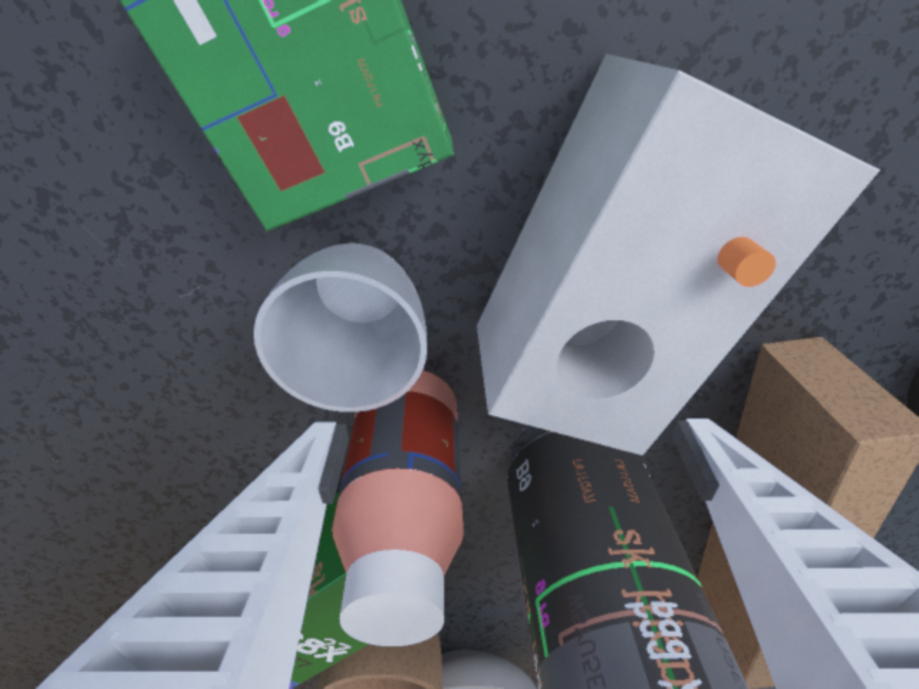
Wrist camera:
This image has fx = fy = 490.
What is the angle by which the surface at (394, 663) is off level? 89°
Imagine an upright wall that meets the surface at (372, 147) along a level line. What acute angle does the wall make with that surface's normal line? 0°
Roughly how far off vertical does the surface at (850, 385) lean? 0°
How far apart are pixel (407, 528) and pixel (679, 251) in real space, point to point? 110 mm
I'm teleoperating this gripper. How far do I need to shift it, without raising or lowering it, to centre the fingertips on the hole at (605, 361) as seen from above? 32 mm
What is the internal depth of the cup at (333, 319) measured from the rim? 40 mm
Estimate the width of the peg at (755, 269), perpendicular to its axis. 9 mm
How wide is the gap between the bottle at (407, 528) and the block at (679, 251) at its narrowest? 30 mm
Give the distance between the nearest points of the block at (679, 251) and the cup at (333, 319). 23 mm
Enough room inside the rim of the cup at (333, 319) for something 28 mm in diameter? Yes
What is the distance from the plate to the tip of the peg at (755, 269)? 9 mm
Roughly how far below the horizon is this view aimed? 56°
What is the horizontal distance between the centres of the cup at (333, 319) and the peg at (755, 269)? 111 mm
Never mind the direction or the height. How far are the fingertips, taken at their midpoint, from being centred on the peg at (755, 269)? 67 mm
